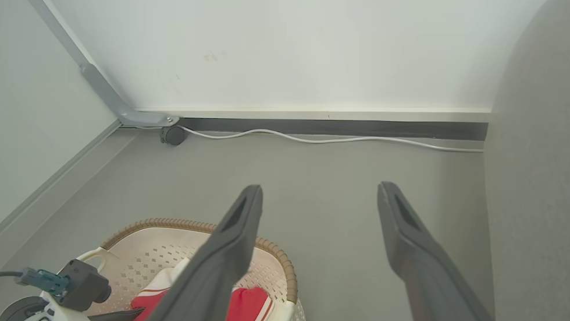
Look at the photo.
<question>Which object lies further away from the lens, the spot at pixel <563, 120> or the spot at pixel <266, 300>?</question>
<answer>The spot at pixel <266, 300></answer>
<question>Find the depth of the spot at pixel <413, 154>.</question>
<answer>59.2 cm</answer>
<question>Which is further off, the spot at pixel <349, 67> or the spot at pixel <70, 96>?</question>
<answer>The spot at pixel <70, 96></answer>
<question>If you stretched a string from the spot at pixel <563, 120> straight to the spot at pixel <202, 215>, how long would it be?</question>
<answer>59.6 cm</answer>
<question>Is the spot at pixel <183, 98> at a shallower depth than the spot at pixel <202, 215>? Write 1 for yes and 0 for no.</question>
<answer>0</answer>
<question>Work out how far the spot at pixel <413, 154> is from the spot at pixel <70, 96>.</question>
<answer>88.8 cm</answer>
